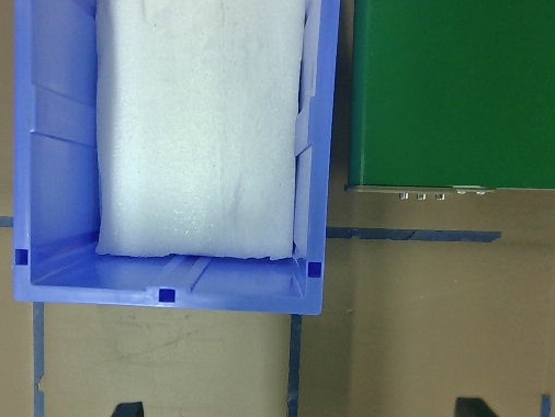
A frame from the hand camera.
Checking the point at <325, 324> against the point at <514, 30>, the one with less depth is the point at <514, 30>.
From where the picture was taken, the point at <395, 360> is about 48 cm away.
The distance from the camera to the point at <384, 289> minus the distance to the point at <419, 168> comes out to 8 cm.
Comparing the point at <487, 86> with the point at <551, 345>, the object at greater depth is the point at <551, 345>.
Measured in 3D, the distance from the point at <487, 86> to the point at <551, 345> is 26 cm.
